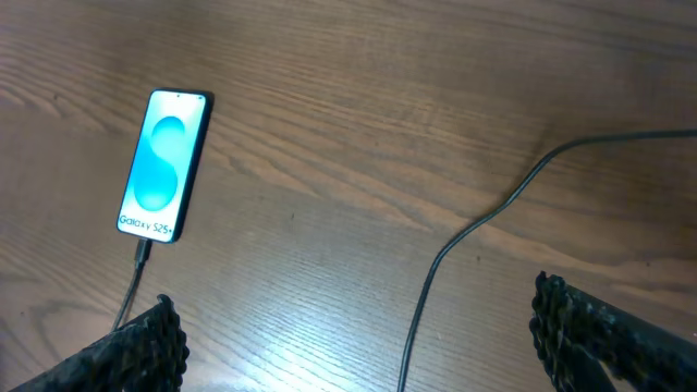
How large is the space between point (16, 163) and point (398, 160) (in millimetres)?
455

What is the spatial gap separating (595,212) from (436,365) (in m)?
0.175

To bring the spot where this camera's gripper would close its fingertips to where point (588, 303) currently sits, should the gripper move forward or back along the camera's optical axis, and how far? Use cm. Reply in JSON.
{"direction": "back", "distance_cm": 1.9}

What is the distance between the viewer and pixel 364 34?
34.3 centimetres

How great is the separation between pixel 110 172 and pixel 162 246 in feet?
0.362

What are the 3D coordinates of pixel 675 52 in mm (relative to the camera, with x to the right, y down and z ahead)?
(263, -113, 279)

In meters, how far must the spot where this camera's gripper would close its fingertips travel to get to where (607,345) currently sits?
0.058

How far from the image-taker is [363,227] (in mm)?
316

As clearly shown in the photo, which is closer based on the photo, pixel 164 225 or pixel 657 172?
pixel 657 172

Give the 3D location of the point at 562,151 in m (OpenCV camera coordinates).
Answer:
(0.178, -0.035, 0.288)

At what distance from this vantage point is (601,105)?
0.286m

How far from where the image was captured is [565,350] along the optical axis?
0.245 ft

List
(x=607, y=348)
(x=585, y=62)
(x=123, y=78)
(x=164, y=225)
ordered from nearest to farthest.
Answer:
(x=607, y=348)
(x=585, y=62)
(x=164, y=225)
(x=123, y=78)

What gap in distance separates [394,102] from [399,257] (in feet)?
0.460

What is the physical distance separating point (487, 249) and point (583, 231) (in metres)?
0.074

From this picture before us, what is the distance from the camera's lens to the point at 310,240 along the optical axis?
32.4 cm

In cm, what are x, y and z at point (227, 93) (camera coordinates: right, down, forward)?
(-12.3, -10.6, 36.8)

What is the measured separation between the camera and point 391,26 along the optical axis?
0.338m

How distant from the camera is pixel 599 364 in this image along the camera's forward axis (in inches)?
2.61

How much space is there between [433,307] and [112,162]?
1.209ft

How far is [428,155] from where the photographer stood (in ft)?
1.024

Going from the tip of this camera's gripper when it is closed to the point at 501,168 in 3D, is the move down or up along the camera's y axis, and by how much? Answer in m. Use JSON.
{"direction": "up", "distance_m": 0.057}

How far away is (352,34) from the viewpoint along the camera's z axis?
1.135 feet

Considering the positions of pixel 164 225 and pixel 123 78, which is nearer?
pixel 164 225

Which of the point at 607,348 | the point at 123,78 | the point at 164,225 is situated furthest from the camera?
the point at 123,78

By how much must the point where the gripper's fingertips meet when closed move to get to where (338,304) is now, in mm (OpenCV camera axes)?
(-6, 62, 216)

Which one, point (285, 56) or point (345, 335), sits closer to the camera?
point (345, 335)
